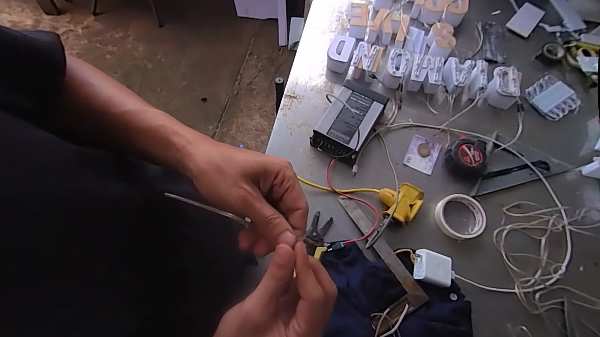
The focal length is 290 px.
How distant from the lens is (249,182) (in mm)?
249

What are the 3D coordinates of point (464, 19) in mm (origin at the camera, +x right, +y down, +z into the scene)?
(470, -427, 826)

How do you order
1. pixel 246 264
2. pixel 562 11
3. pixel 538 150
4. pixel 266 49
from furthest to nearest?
1. pixel 266 49
2. pixel 562 11
3. pixel 538 150
4. pixel 246 264

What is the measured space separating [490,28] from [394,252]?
0.70 m

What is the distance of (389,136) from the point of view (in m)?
0.69

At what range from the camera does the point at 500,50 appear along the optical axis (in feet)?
2.58

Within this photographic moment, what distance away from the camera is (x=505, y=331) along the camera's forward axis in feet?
1.75

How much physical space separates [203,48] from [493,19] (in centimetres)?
169.1

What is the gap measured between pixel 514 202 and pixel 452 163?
148mm

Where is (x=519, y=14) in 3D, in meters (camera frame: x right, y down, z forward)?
(0.621, -0.436, 0.818)

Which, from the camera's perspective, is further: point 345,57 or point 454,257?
point 345,57

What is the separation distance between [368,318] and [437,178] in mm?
335

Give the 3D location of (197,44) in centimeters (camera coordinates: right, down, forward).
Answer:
(-69.1, -83.6, 195.0)

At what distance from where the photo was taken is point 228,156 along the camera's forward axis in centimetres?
25.3

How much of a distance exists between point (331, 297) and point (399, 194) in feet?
1.31

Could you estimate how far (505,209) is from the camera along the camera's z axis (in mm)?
615

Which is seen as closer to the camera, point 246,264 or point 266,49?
point 246,264

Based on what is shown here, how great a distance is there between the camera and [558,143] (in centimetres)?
66.7

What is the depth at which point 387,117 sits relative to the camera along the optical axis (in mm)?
695

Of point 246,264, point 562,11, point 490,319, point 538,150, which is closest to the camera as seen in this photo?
point 246,264

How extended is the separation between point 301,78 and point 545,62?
2.108 feet

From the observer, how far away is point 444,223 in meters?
0.60

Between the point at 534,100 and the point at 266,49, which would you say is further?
the point at 266,49
